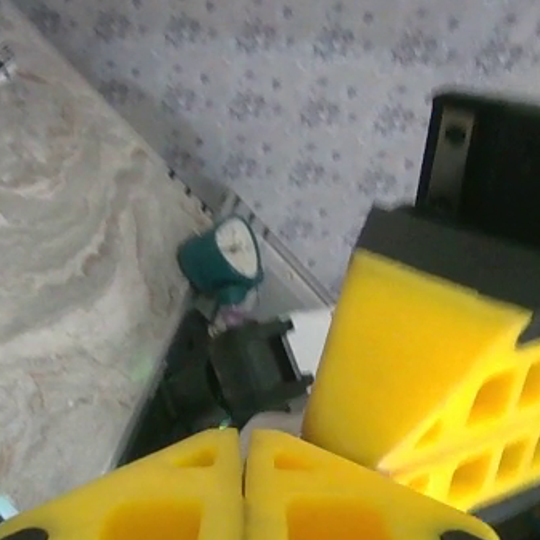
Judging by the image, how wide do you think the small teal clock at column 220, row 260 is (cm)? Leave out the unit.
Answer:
8.7
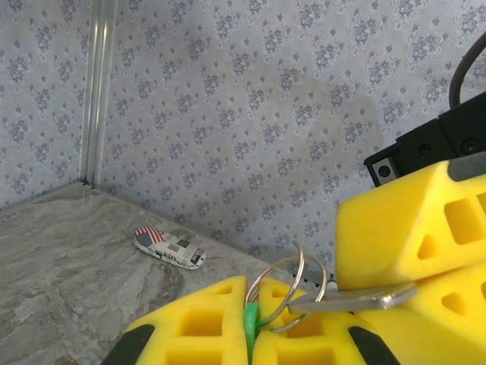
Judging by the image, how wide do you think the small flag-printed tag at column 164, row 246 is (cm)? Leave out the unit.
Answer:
5.5
